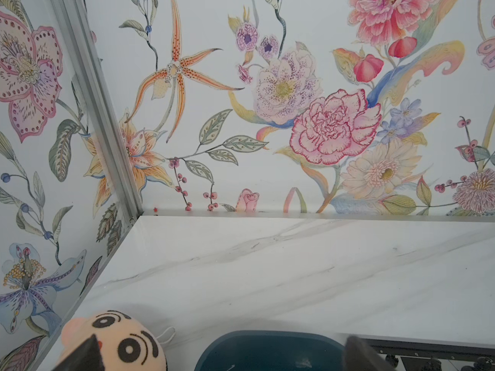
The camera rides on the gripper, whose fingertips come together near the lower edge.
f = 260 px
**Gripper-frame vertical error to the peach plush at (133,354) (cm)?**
14.4 cm down

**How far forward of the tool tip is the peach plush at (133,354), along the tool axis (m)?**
0.102 m

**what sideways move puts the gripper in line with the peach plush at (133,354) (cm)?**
8.5 cm left

